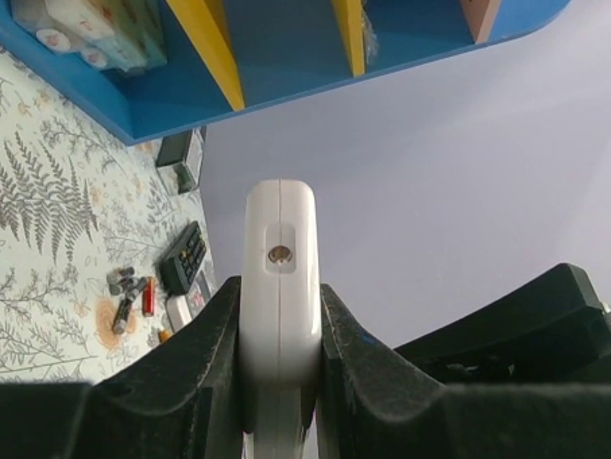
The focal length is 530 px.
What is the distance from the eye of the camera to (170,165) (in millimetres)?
678

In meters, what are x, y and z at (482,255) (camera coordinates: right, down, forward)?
(0.276, 0.041, 0.835)

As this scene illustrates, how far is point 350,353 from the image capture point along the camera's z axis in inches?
3.64

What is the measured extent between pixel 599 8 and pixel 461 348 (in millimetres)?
909

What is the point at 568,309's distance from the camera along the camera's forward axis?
0.20m

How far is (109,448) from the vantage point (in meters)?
0.03

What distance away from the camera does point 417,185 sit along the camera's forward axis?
2.855 ft

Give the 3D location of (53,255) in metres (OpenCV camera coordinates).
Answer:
(-0.190, 0.020, 0.389)

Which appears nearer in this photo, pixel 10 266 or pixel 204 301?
pixel 10 266

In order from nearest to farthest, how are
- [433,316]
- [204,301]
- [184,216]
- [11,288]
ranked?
[11,288], [204,301], [184,216], [433,316]

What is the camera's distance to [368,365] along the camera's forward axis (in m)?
0.09

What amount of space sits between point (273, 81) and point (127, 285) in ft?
0.87

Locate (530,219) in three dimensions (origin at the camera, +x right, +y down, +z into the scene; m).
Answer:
(0.352, -0.016, 0.837)

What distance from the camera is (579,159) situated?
33.33 inches

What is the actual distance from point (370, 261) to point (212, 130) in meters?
0.36

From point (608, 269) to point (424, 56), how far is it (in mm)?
483

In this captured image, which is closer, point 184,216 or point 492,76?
point 184,216

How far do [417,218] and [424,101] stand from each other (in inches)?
7.93

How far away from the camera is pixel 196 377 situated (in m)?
0.08

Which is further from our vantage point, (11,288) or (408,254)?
(408,254)

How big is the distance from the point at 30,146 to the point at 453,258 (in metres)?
0.64

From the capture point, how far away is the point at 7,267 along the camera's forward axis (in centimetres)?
33.3

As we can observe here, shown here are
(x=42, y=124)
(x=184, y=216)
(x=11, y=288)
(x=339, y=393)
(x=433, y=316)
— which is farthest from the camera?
(x=433, y=316)
